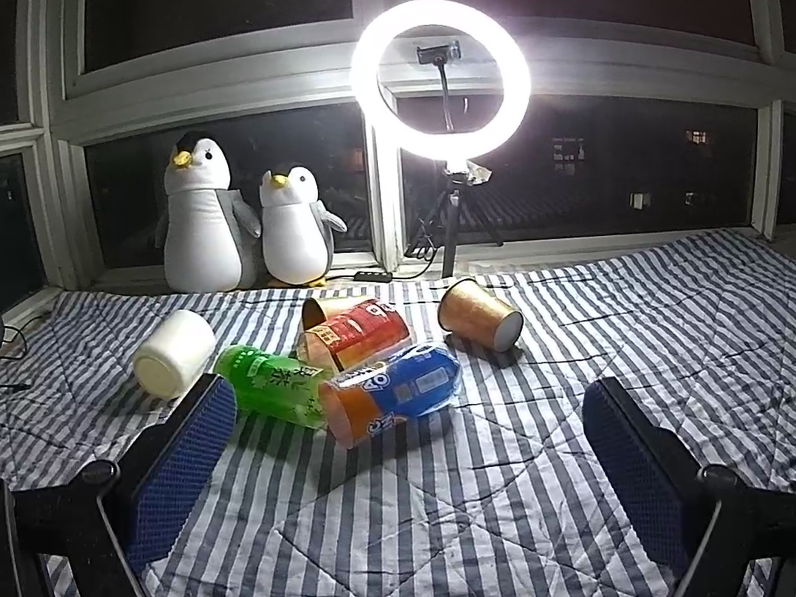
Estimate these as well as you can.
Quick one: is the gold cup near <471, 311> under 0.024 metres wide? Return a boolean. False
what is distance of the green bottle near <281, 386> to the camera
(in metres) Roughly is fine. I'd estimate 0.40 metres.
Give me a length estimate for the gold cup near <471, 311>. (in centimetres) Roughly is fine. Roughly 10 centimetres at its longest.
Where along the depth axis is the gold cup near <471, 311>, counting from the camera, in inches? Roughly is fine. About 20 inches.
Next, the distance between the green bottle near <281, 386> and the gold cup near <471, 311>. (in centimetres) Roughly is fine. Straight line: 24 centimetres.
